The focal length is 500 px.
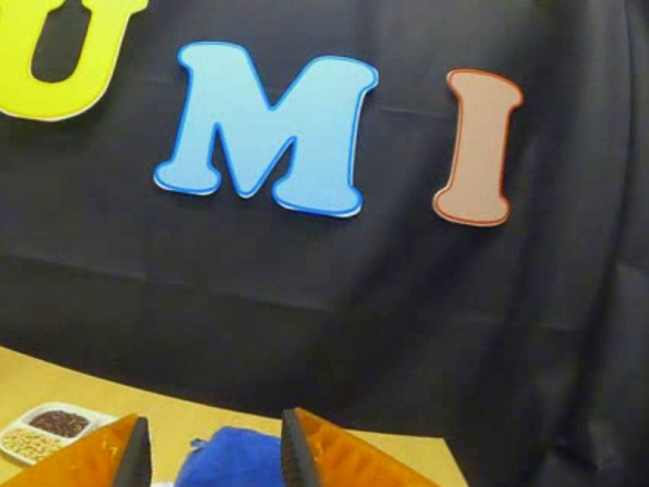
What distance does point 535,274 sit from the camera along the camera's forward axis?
0.794 meters

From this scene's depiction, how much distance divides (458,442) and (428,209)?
1.597ft

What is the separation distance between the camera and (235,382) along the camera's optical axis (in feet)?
2.541

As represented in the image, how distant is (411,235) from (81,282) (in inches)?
21.03

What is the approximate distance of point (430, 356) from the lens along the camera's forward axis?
2.624ft

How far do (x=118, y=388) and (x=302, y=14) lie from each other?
2.398 feet

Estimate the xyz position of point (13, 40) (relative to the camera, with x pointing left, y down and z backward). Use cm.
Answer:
(53.4, -41.0, -68.0)

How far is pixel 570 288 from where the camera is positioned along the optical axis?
79.4cm

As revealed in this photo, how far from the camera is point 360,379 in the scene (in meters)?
0.793

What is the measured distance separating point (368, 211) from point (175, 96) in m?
0.365

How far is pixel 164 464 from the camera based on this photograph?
1.655ft

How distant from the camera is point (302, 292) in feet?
2.528

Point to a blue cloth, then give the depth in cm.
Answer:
[229,484], 41.7 cm

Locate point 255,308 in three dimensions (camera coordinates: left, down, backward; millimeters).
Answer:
(104, 116, -766)

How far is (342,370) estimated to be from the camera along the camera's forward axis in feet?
2.587
